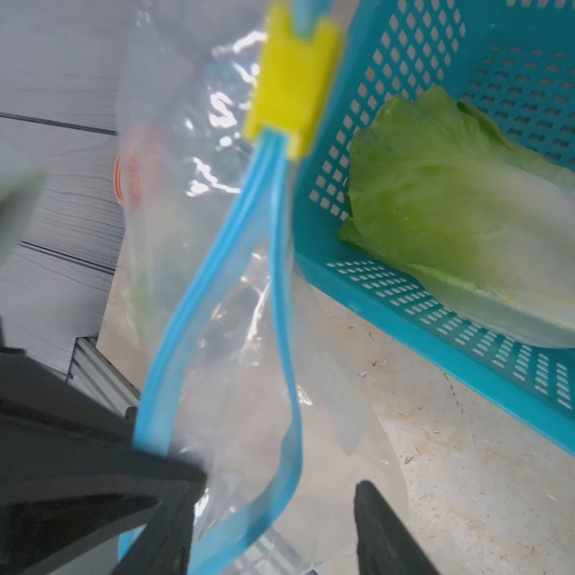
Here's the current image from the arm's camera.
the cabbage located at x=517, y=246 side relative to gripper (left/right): Right
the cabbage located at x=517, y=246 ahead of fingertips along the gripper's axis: 10 cm
